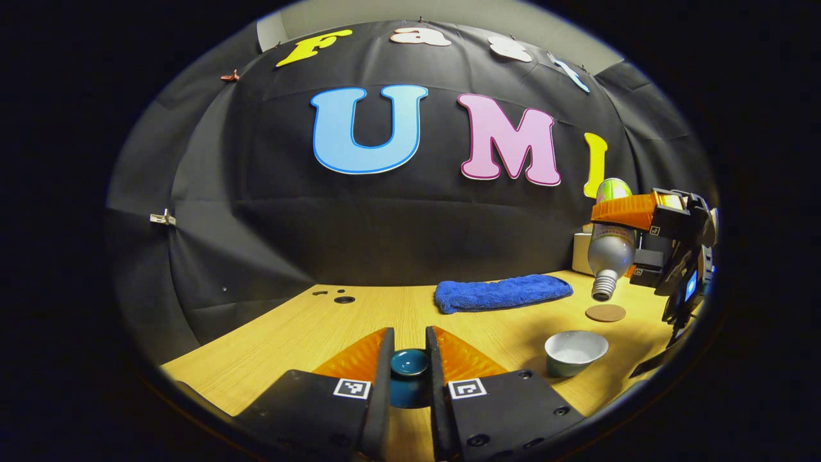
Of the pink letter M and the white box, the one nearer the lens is the pink letter M.
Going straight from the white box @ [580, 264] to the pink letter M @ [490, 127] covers 65 cm.
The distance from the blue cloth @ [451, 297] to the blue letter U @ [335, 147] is 51 cm.
